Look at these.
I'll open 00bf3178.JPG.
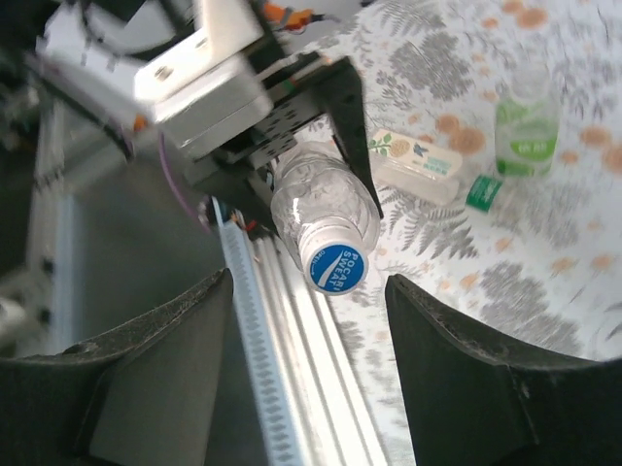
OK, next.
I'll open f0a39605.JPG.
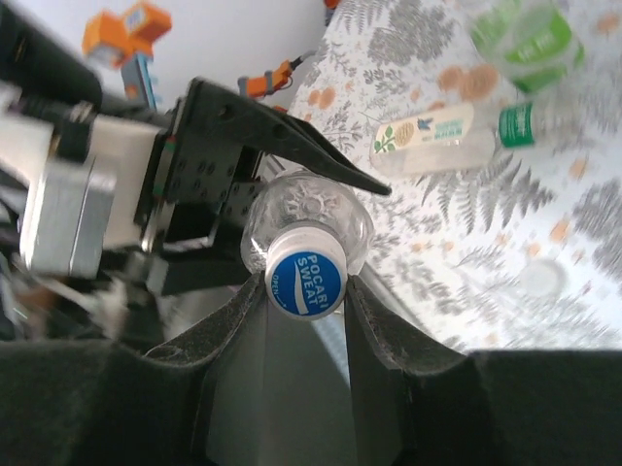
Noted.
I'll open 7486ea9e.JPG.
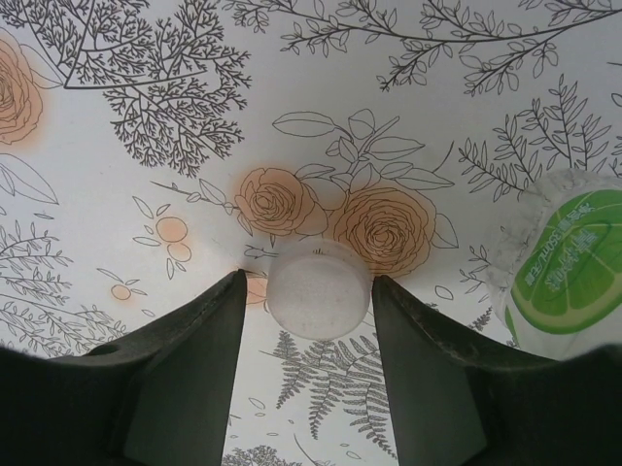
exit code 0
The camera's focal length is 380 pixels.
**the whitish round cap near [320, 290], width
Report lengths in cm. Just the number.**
3.9

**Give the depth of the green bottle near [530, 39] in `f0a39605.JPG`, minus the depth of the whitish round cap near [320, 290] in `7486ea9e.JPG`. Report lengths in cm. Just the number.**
15.7

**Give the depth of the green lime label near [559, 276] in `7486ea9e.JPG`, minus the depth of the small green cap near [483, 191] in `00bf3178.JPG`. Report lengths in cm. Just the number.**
-33.3

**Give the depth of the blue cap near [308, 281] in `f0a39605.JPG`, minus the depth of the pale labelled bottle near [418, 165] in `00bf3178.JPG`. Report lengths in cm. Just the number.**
-32.4

